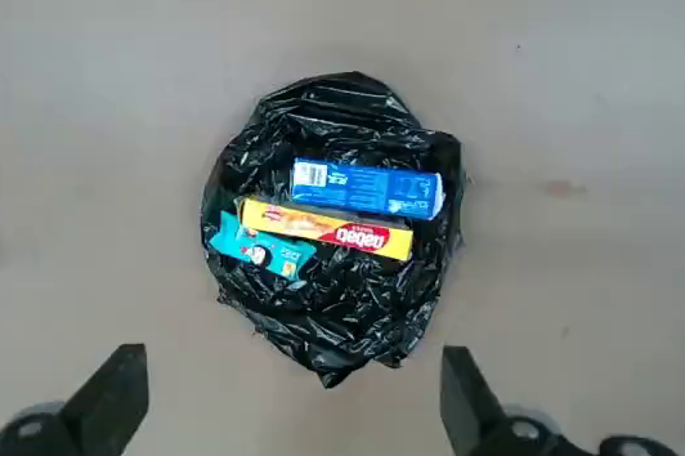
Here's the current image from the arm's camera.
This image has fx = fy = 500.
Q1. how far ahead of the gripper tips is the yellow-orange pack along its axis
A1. Approx. 42.2 centimeters.

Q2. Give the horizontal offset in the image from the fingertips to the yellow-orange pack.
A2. Close to 0.2 centimeters to the right.

